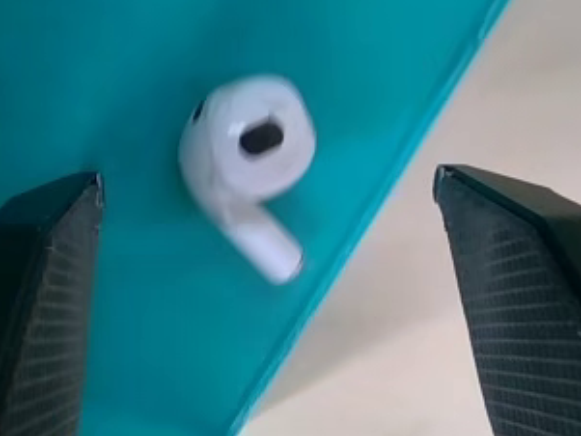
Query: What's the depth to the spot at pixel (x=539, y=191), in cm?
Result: 9.2
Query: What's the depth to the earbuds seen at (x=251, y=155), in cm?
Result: 12.4
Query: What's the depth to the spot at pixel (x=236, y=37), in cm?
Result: 13.0
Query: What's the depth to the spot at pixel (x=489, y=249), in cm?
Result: 9.0
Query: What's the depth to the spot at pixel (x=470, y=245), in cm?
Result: 9.7
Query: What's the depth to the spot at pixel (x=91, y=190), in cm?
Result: 9.0
